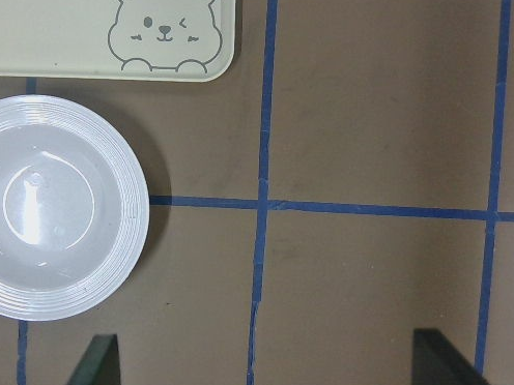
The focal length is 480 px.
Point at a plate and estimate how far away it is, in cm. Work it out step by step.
Location: (36, 197)
Endpoints: (36, 95), (36, 319)
Span in the image = 319 - 95 = 224 px
Physical span: about 22.1 cm
Distance from the camera = focal length * physical span / span in the image = 480 * 22.1 / 224 = 47.4 cm
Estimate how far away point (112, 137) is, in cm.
46.8
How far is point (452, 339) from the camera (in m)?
0.505
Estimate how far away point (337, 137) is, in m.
0.497
